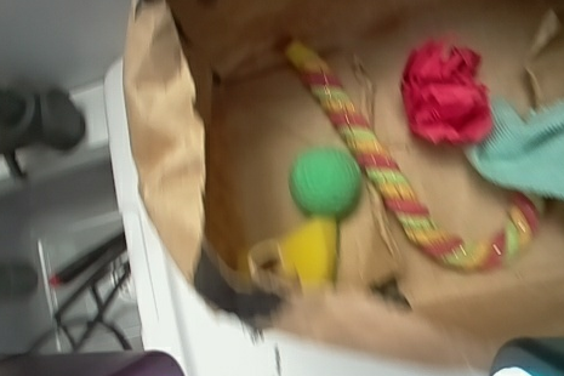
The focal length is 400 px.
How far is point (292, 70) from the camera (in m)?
0.276
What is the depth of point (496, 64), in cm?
26.4
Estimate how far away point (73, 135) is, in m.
0.287
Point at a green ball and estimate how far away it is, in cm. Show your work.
Pixel: (325, 178)
Edges: (289, 176), (361, 187)
Span in pixels = √((361 - 289)² + (187 - 176)²) = 73 px
Real span ≈ 4.5 cm
Depth = focal length × real span / span in pixels = 400 × 4.5 / 73 = 24.7 cm
